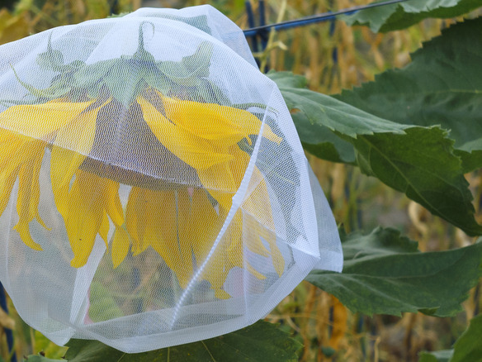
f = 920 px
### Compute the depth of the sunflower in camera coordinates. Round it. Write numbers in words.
Sixty centimetres

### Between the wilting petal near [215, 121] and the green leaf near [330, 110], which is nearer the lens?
The wilting petal

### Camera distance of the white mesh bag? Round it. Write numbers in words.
Sixty centimetres

